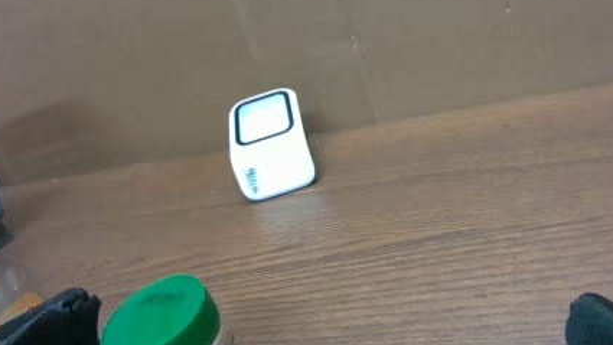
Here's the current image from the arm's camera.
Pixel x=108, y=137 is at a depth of 825 millimeters.
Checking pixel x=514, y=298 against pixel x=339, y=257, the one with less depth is pixel x=514, y=298.
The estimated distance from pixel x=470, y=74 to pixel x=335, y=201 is 246 millimeters.
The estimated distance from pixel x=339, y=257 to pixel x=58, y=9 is 596 millimeters.
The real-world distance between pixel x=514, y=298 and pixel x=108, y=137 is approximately 715 millimeters.
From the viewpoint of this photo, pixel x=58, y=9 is 718 millimeters away.
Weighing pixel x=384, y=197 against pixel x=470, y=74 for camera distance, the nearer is pixel x=384, y=197.
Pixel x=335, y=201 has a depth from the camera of 502 millimeters.
